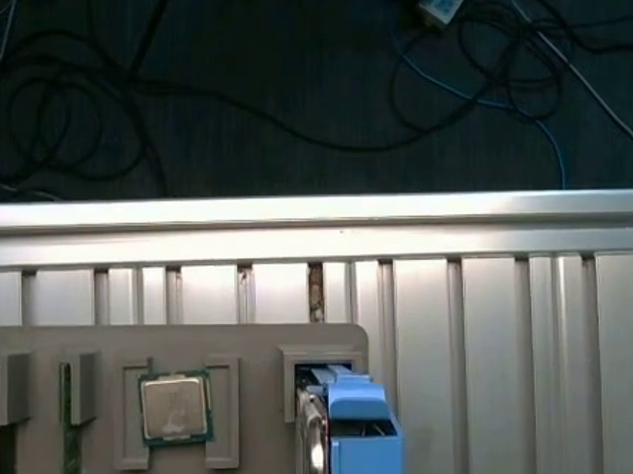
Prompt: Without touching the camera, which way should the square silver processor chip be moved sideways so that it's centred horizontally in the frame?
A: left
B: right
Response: B: right

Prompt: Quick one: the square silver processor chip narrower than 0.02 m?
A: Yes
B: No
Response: B: No

